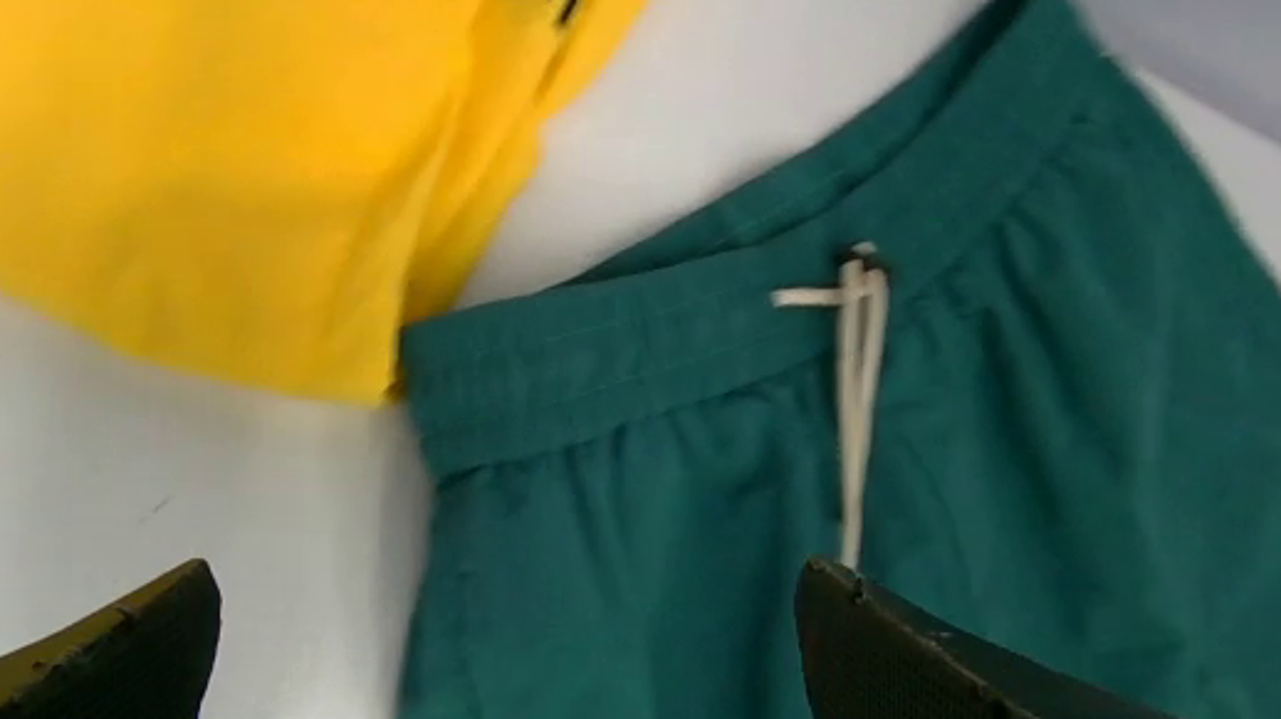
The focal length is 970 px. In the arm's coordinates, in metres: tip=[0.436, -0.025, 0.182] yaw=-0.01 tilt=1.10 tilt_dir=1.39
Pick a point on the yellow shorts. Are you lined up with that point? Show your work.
Yellow shorts: pixel (139, 85)
Going straight down, the gripper lands at: (348, 604)
Gap right in the picture ≈ -0.068 m
Gap up in the picture ≈ 0.146 m
Picture right, in the arm's axes = (cos(yaw), sin(yaw)) = (cos(-0.01), sin(-0.01)) = (1.000, -0.010)
Picture up, in the arm's axes = (-sin(yaw), cos(yaw)) = (0.010, 1.000)
Move = gap right * picture right + gap up * picture up = -0.068 * (1.000, -0.010) + 0.146 * (0.010, 1.000) = (-0.067, 0.147) m
Target = tip + move = (0.436, -0.025) + (-0.067, 0.147) = (0.369, 0.122) m
Distance to move = sqrt((-0.067)^2 + 0.147^2) = 0.162 m
Lined up (within 0.02 m)? 0.162 >= 0.02, so no
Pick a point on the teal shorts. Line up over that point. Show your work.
Teal shorts: pixel (706, 606)
Going straight down, the gripper lands at: (348, 604)
Gap right in the picture ≈ 0.118 m
Gap up in the picture ≈ -0.001 m
Picture right, in the arm's axes = (cos(yaw), sin(yaw)) = (cos(-0.01), sin(-0.01)) = (1.000, -0.010)
Picture up, in the arm's axes = (-sin(yaw), cos(yaw)) = (0.010, 1.000)
Move = gap right * picture right + gap up * picture up = 0.118 * (1.000, -0.010) + (-0.001) * (0.010, 1.000) = (0.118, -0.002) m
Target = tip + move = (0.436, -0.025) + (0.118, -0.002) = (0.554, -0.027) m
Distance to move = sqrt(0.118^2 + (-0.002)^2) = 0.118 m
Lined up before the move (within 0.02 m)? 0.118 >= 0.02, so no
